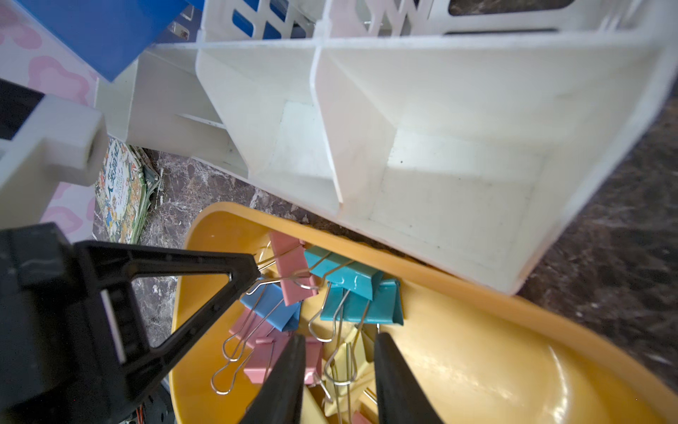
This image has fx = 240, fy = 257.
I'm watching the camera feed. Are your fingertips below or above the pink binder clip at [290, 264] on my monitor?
Below
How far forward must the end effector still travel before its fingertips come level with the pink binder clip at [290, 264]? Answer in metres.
Approx. 0.072 m
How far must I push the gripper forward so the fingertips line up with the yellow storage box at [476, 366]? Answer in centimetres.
Approx. 1.9 cm
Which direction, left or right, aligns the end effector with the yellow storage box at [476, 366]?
Right
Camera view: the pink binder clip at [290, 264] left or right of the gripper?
Left
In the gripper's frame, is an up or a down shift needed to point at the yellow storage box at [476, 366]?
Down
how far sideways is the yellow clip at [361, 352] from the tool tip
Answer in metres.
Right 0.015 m
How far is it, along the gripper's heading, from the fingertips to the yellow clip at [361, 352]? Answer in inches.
Approx. 1.4 in
